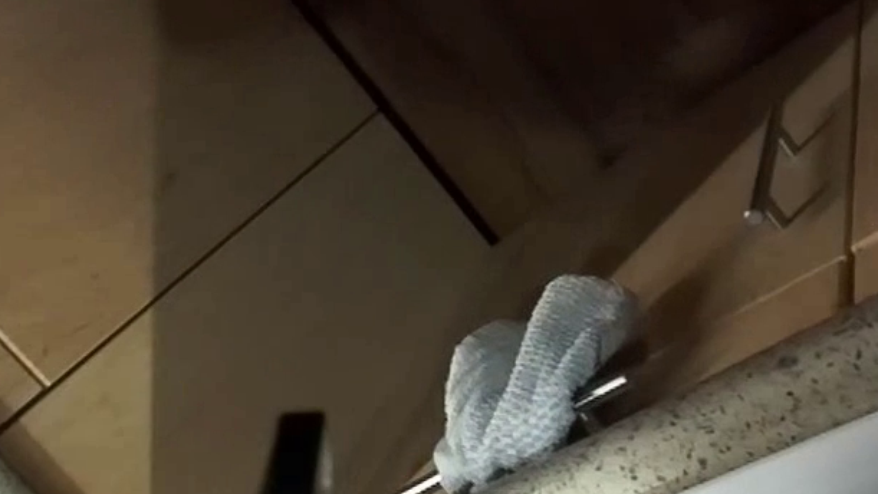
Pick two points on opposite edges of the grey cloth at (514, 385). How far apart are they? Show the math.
Actual span ≈ 16.0 cm
Edge pixels: (449, 491), (584, 275)
Span in the image = √((584 - 449)² + (491 - 275)²) = 255 px
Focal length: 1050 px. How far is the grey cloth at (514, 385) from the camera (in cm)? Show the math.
Depth = focal length × actual span / span in the image = 1050 × 16.0 / 255 = 65.9 cm
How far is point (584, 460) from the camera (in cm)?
49.6
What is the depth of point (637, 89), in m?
1.234
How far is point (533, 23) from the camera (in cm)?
123.5
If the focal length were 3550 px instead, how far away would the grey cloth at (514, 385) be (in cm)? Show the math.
Depth = focal length × actual span / span in the image = 3550 × 16.0 / 255 = 222.7 cm
